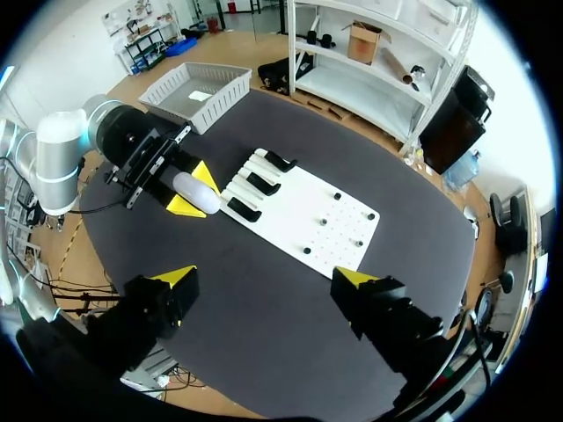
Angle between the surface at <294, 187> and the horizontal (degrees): 0°
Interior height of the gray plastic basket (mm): 74 mm
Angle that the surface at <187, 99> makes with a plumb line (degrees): 89°
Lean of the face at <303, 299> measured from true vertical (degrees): 90°
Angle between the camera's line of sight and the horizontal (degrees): 71°
